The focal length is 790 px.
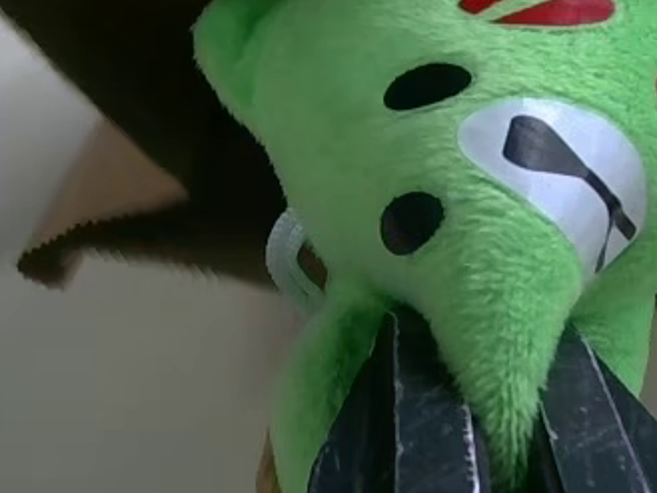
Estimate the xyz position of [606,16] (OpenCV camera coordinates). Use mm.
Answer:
(35, -29, 95)

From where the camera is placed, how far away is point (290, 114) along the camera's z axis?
98mm

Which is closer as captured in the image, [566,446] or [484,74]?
[566,446]

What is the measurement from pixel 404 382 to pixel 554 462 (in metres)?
0.014

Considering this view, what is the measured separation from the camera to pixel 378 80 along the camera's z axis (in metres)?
0.091

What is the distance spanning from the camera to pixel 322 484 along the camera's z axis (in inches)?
2.50

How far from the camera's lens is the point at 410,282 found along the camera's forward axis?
7.8 centimetres

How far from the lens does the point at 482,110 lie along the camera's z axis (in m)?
0.084

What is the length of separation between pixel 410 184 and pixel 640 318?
1.71 inches

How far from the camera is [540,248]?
74mm

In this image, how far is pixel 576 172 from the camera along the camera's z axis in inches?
3.20

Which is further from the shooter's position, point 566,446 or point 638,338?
point 638,338

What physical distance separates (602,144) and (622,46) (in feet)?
0.052

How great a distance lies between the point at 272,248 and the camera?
117 mm

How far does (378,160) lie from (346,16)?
24 millimetres

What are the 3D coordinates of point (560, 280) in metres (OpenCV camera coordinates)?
(0.022, 0.003, 0.074)

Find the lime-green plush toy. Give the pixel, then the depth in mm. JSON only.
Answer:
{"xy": [514, 132], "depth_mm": 82}
